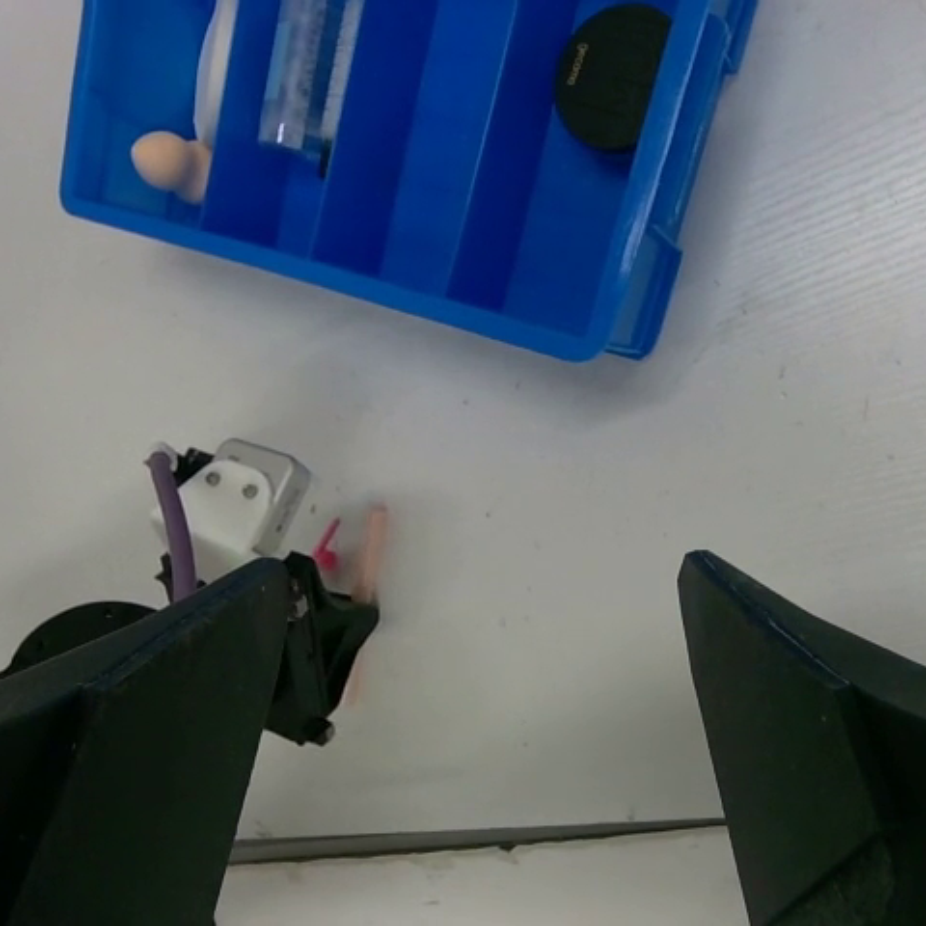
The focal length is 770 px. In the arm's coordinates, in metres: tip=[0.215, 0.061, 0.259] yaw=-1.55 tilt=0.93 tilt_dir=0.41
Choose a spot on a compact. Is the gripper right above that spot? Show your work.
Compact: pixel (614, 53)
Going straight down, the gripper lands at: (733, 489)
Error right in the image: about -0.041 m
Error up in the image: about 0.196 m
Image right, in the arm's axes = (cos(yaw), sin(yaw)) = (cos(-1.55), sin(-1.55)) = (0.021, -1.000)
Image up, in the arm's axes = (-sin(yaw), cos(yaw)) = (1.000, 0.021)
Move = error right * image right + error up * image up = -0.041 * (0.021, -1.000) + 0.196 * (1.000, 0.021) = (0.195, 0.045) m
Target = tip + move = (0.215, 0.061) + (0.195, 0.045) = (0.410, 0.106) m
Length of the move = sqrt(0.195^2 + 0.045^2) = 0.200 m
Lined up (within 0.02 m)? 0.200 >= 0.02, so no
